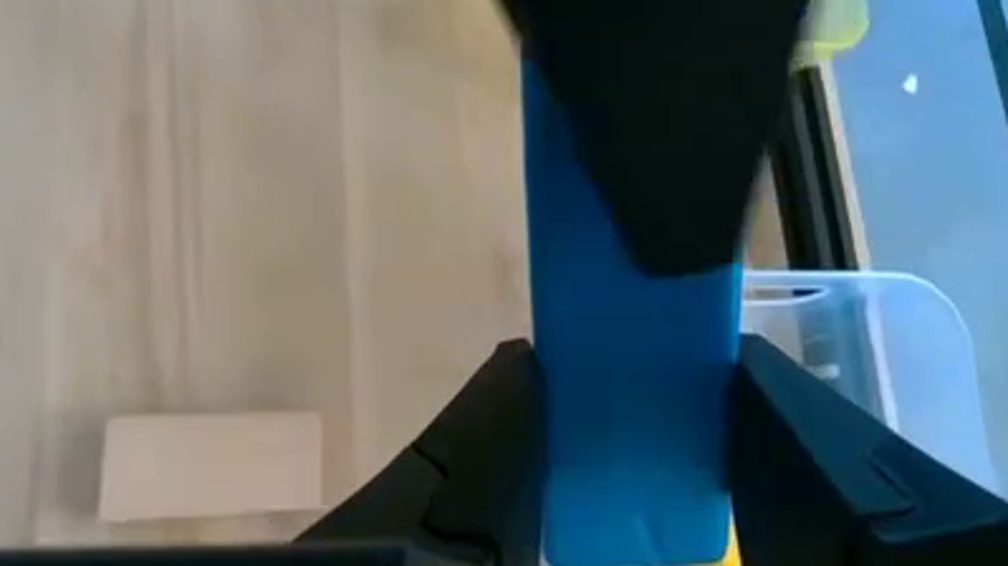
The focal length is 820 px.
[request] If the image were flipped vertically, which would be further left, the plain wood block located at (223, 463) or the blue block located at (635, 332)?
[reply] the plain wood block
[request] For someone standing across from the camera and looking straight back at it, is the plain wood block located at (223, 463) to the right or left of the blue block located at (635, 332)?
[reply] right
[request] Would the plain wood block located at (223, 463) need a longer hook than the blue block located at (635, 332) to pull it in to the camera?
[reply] yes
